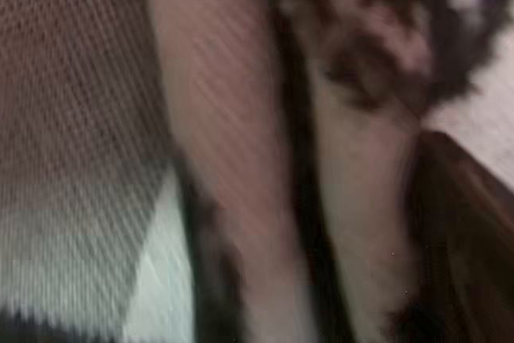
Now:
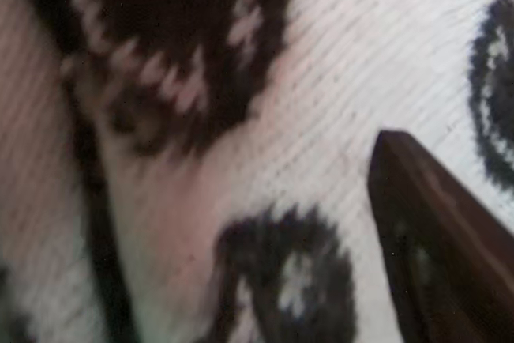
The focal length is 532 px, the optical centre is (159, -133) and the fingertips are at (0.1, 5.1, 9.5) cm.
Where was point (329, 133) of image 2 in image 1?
out of view
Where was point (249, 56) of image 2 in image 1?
[477, 26]
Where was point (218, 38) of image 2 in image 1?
out of view
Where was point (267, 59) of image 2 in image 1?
[491, 31]
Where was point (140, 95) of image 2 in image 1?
[366, 44]
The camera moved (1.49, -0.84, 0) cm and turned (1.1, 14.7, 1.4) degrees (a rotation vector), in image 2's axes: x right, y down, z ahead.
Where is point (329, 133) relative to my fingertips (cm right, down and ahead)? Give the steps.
In image 1: out of view, so can't triangulate
Estimated depth ≈ 12.3 cm
Right of the camera ≈ 3.9 cm
Down from the camera ≈ 5.7 cm
Offset = (right, down, depth) − fingertips = (3.9, 5.7, 12.3) − (0.1, 5.1, 9.5) = (3.8, 0.6, 2.8) cm
Between the fingers? no
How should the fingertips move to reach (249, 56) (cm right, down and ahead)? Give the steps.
In image 1: (477, 26)
Lens distortion: small
With the camera's turn undone = (477, 26) rotated by (-1.1, -14.7, -1.4) degrees = (318, 14)
Shift in x = 318 − 249 = 69 px
Pixels from centre = 318 − 159 = 159 px
Depth = (focal length × move right − pixels from centre × move ahead) / shift = (532 × 1.49 − 159 × 0) / 69 = (792.68 − 0) / 69 = 792.68 / 69 = 11.5 cm
Right of the camera ≈ 2.0 cm
Down from the camera ≈ 3.8 cm
Offset = (right, down, depth) − fingertips = (2.0, 3.8, 11.5) − (0.1, 5.1, 9.5) = (1.9, -1.3, 2.0) cm
Between the fingers? no
